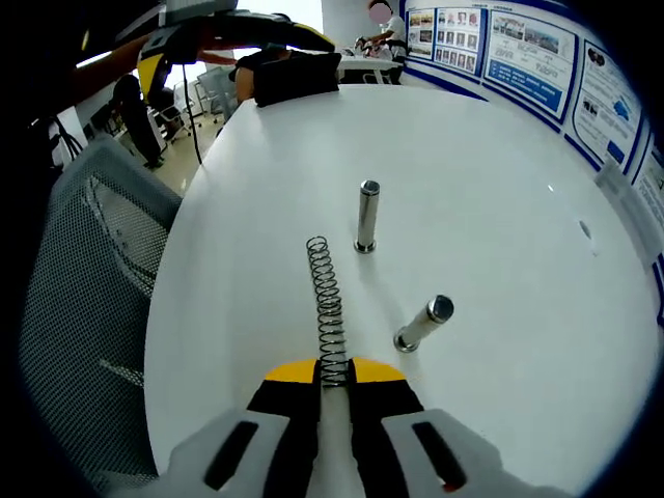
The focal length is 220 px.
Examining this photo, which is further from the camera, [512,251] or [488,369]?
[512,251]

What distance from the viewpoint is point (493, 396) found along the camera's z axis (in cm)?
9.5

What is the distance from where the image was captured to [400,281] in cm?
15.1

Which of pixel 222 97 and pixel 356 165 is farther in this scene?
pixel 222 97

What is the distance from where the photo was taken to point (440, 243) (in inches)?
6.63

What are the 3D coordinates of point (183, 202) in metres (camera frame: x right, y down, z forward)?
(-0.194, -0.068, 0.223)

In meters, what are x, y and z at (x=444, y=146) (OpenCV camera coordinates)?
(0.164, -0.166, 0.272)

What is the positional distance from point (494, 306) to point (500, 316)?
10 mm

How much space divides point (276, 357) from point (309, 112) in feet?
1.400

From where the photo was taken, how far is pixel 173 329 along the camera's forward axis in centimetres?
13.1

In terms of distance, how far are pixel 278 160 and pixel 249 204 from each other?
0.285ft

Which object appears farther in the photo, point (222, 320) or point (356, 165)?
point (356, 165)

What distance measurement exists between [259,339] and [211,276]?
0.071 meters

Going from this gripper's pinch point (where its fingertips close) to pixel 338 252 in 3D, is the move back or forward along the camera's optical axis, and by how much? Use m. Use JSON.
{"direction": "forward", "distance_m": 0.042}

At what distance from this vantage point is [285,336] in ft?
0.430

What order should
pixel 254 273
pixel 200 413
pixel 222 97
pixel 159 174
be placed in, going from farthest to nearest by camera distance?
1. pixel 159 174
2. pixel 222 97
3. pixel 254 273
4. pixel 200 413

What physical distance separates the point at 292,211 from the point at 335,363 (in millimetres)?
137

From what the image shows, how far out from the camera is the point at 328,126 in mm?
315

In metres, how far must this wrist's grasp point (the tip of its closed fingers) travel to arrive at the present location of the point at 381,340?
0.026

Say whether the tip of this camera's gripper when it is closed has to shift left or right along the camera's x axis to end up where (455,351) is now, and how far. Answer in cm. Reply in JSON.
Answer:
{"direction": "right", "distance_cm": 7.4}

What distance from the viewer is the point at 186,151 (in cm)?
213.0

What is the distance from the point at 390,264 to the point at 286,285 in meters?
0.077

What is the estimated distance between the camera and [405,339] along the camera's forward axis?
0.115 m

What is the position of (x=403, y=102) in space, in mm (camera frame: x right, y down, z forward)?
(160, -370, 411)

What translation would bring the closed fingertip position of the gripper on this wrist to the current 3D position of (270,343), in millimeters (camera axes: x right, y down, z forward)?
(-46, -6, 3)

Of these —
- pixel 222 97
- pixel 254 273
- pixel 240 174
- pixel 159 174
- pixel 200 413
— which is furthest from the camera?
pixel 159 174

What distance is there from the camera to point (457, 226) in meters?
0.179
